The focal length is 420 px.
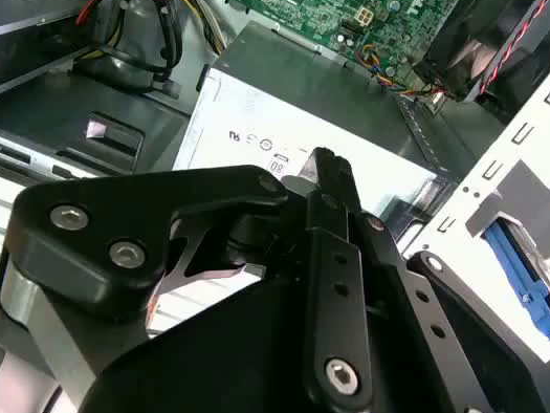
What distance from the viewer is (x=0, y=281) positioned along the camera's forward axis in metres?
0.082

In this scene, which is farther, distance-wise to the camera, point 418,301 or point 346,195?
point 346,195

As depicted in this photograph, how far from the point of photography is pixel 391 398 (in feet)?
0.231

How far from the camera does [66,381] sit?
0.073 m

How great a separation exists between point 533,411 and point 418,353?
27mm

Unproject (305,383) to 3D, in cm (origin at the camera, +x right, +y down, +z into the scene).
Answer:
(0.4, 2.6, 6.1)

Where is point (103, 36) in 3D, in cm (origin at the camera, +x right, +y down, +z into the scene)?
(-13.6, -13.5, 33.0)

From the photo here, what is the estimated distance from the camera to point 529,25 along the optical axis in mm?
168

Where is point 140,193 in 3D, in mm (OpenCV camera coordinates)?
(-29, -3, 92)

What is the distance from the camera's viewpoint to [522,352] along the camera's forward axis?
0.088 metres

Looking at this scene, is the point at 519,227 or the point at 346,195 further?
the point at 519,227

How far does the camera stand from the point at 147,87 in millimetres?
359

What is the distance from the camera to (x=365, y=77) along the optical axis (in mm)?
346

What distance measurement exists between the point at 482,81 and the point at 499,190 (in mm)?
193

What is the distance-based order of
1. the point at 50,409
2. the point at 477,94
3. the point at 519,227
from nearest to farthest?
the point at 477,94
the point at 519,227
the point at 50,409

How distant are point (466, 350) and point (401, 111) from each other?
232mm

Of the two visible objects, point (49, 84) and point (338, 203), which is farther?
point (49, 84)

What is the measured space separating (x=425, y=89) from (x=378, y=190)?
8.5 centimetres

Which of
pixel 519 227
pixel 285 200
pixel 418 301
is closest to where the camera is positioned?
pixel 418 301

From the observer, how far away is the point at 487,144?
20.2 cm

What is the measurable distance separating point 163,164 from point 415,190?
164 millimetres

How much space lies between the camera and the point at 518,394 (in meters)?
0.082

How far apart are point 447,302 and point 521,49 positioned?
0.466 feet
